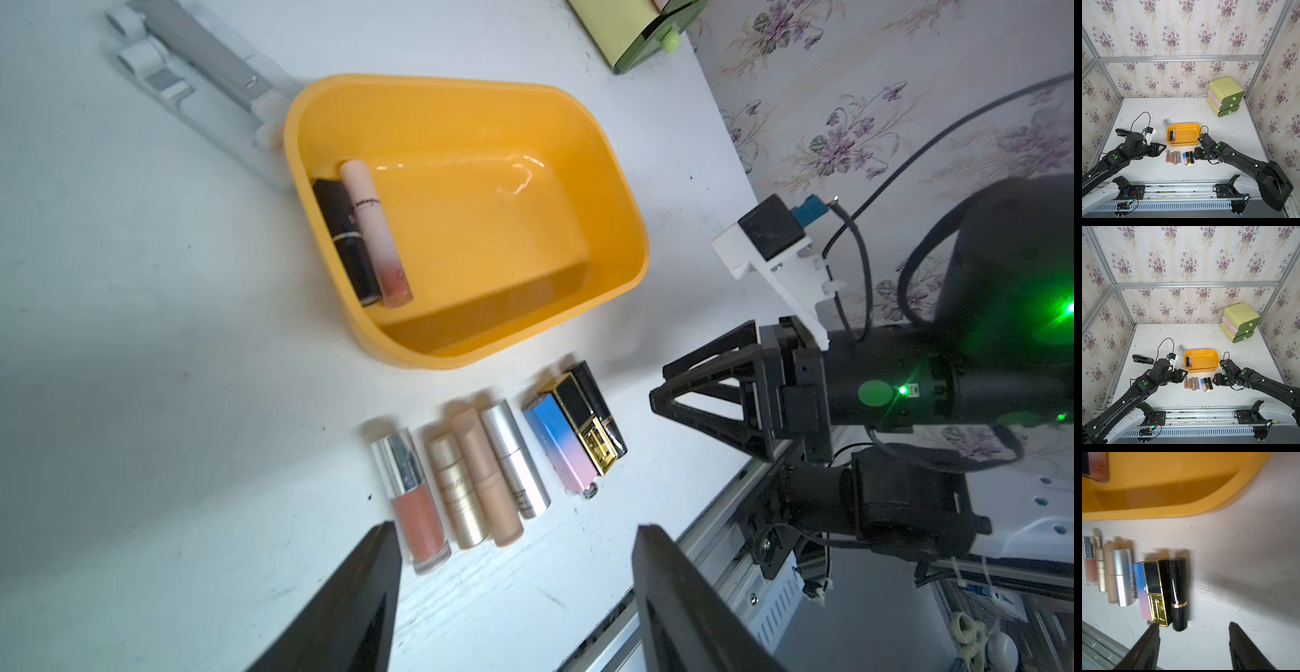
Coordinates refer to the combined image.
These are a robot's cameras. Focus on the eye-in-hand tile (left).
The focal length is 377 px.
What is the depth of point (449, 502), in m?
0.227
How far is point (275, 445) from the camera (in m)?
0.201
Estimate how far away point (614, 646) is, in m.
0.277
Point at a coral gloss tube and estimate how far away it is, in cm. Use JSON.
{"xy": [415, 512], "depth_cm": 21.2}
